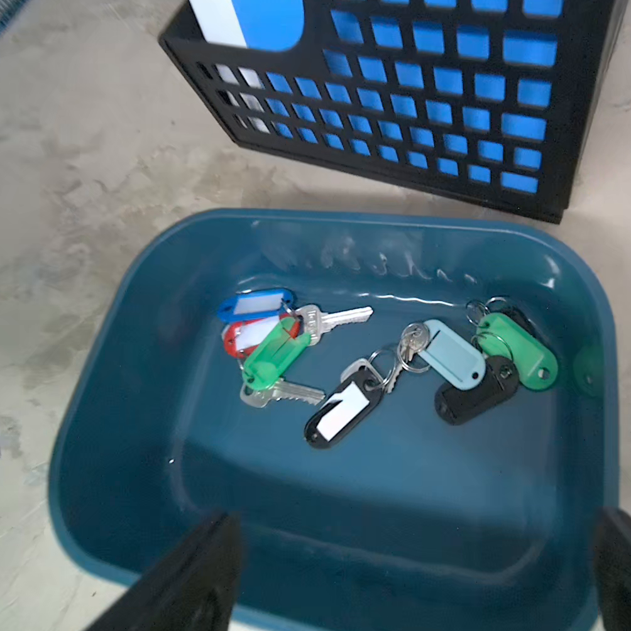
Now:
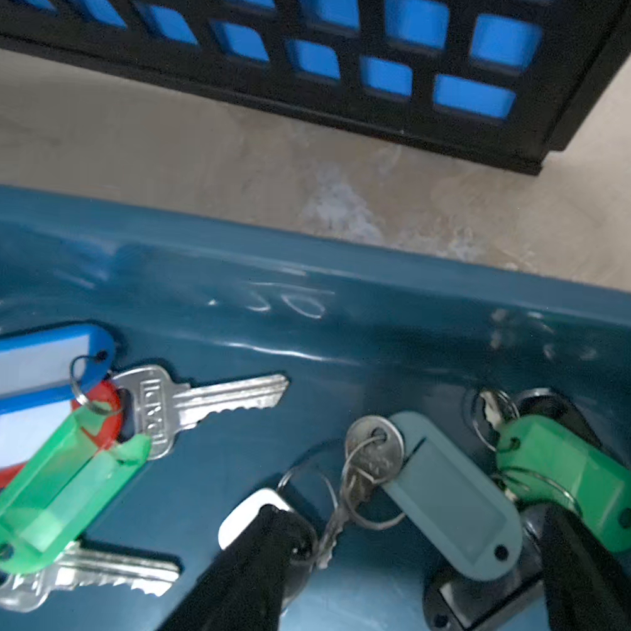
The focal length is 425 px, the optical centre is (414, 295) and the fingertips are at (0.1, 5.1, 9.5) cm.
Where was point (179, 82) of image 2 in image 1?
[384, 177]
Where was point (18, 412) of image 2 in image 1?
[256, 322]
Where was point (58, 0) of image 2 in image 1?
[345, 144]
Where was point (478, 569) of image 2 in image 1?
[463, 383]
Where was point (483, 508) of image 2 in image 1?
[467, 356]
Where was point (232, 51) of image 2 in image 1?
[411, 164]
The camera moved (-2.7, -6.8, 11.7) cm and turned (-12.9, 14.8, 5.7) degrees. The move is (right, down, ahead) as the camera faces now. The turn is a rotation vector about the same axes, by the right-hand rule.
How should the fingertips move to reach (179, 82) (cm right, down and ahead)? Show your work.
Same point in image 1: (384, 177)
Lens distortion: small
With the camera's turn undone = (384, 177) rotated by (12.9, -14.8, -5.7) degrees = (241, 64)
Shift in x = 241 - 179 = 62 px
Pixels from centre = 241 - 414 = -173 px
Depth = (focal length * move right - pixels from centre * move ahead) / shift = (425 * (-2.7) - (-173) * 11.7) / 62 = (-1147.5 - (-2024.1)) / 62 = 876.6 / 62 = 14.1 cm
Right of the camera ~ -7.9 cm
Down from the camera ~ -6.6 cm
Offset = (right, down, depth) - fingertips = (-7.9, -6.6, 14.1) - (0.1, 5.1, 9.5) = (-8.0, -11.7, 4.6) cm
Would the fingertips close on that exact spot? no
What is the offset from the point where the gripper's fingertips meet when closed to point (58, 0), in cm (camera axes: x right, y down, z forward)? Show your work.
Same point in image 1: (345, 144)
Lens distortion: small
With the camera's turn undone = (345, 144) rotated by (12.9, -14.8, -5.7) degrees = (184, 19)
Shift in x = 184 - 58 = 126 px
Pixels from centre = 184 - 414 = -230 px
Depth = (focal length * move right - pixels from centre * move ahead) / shift = (425 * (-2.7) - (-230) * 11.7) / 126 = (-1147.5 - (-2691)) / 126 = 1543.5 / 126 = 12.2 cm
Right of the camera ~ -10.3 cm
Down from the camera ~ -8.0 cm
Offset = (right, down, depth) - fingertips = (-10.3, -8.0, 12.2) - (0.1, 5.1, 9.5) = (-10.4, -13.1, 2.7) cm
Would the fingertips close on that exact spot? no
